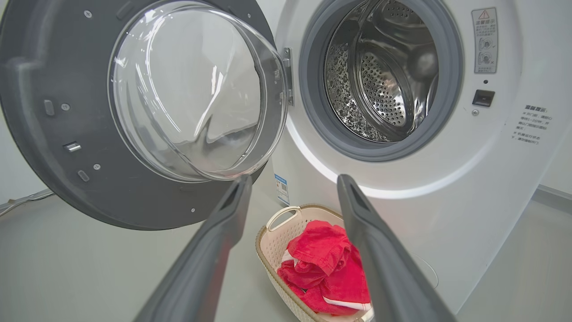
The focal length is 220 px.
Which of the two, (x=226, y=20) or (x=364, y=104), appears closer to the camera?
(x=226, y=20)

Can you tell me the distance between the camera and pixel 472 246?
0.366m

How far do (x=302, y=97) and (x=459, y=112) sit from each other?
310mm

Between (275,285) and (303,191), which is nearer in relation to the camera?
(275,285)

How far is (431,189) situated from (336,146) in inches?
8.20

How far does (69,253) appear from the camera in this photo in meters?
0.688

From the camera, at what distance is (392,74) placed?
70.0 centimetres

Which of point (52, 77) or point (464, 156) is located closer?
point (52, 77)

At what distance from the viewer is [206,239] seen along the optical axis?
73 mm

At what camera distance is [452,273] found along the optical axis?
415mm

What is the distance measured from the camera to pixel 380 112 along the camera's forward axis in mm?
741

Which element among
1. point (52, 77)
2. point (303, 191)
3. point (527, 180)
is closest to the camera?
point (52, 77)

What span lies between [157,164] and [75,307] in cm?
54.1

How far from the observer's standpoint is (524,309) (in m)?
0.461

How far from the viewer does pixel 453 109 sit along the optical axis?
323mm

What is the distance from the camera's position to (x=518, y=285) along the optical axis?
509 millimetres

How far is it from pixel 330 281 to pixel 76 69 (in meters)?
0.520

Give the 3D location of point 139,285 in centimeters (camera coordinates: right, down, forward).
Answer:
(-39.3, 28.5, 58.1)

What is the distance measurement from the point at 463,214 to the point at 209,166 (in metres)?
0.432

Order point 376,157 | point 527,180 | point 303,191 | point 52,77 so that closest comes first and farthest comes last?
point 52,77
point 527,180
point 376,157
point 303,191

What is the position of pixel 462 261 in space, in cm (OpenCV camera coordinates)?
(32.4, 15.0, 39.0)

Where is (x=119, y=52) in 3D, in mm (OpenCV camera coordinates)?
(-197, -150, 253)

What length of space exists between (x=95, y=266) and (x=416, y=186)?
88.3 cm
